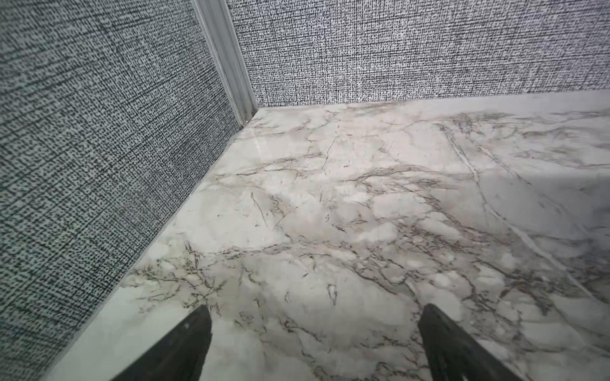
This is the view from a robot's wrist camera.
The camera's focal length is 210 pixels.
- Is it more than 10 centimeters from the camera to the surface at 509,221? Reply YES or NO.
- YES.
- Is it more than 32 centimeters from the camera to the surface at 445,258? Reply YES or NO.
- NO.
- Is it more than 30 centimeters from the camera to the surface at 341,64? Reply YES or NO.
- YES.
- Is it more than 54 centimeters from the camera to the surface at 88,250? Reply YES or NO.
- NO.
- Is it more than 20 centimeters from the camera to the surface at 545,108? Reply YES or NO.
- YES.
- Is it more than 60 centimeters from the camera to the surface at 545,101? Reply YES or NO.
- NO.
